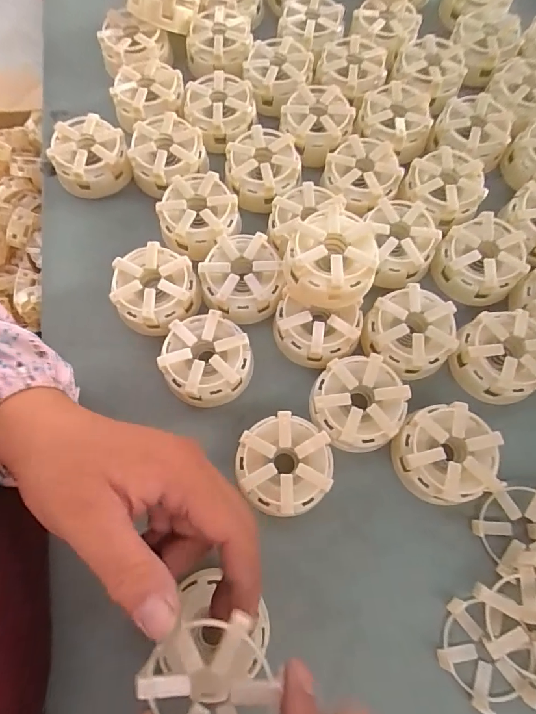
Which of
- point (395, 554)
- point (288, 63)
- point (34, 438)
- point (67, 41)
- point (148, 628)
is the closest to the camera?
point (148, 628)

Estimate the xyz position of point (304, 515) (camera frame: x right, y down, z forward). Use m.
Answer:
(0.025, 0.108, 0.286)

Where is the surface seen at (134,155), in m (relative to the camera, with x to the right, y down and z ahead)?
(-0.112, -0.169, 0.357)

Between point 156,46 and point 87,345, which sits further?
point 156,46

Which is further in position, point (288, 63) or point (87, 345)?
point (288, 63)

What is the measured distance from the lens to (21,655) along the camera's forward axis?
21.2 centimetres

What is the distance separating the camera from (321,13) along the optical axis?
0.403m

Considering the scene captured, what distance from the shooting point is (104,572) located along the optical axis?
0.171m

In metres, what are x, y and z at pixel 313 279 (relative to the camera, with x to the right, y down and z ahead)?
(0.031, -0.053, 0.291)

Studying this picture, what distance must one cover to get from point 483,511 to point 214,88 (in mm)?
414

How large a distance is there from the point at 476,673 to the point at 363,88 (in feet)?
1.499

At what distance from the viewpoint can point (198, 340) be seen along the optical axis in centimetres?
30.4

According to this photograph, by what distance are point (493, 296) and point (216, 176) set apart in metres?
0.242

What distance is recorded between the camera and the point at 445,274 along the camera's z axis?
0.334 meters

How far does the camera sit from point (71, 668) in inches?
10.28

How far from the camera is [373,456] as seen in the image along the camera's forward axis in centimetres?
30.3

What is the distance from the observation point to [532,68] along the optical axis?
1.258 ft

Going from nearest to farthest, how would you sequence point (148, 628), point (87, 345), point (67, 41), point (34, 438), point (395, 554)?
point (148, 628) → point (34, 438) → point (395, 554) → point (87, 345) → point (67, 41)

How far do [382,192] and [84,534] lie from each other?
0.317 meters

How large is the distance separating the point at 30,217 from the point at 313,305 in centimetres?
62.6

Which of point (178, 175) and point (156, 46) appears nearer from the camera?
point (178, 175)

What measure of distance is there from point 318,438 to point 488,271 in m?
0.187

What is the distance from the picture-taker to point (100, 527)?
0.178 metres
